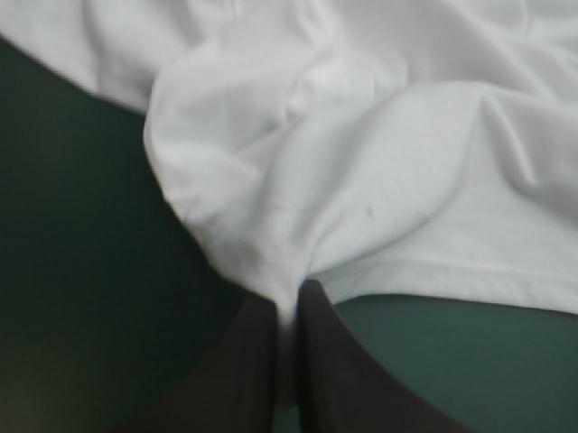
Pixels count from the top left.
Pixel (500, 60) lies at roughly 0.27 m from the camera.
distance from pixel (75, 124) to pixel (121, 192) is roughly 0.05 m
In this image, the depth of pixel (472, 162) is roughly 0.27 m.
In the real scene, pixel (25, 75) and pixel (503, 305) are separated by 0.31 m, point to point.
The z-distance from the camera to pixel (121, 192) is 0.25 m.
